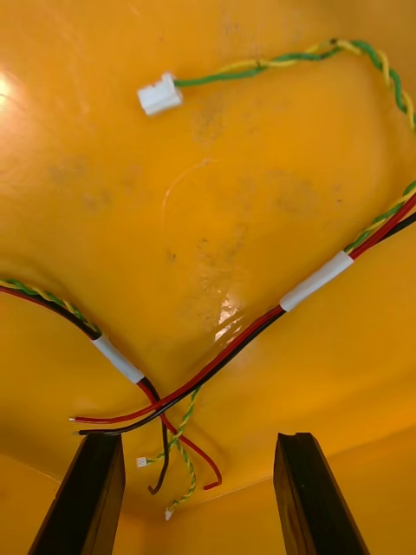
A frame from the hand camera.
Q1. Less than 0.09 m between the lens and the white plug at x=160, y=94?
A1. Yes.

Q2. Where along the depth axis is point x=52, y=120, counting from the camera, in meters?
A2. 0.076

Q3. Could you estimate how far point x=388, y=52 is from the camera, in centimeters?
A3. 7.0

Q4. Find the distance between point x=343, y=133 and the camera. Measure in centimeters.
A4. 7.9

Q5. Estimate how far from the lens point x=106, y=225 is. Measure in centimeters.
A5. 9.1

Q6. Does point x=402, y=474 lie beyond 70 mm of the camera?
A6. Yes.

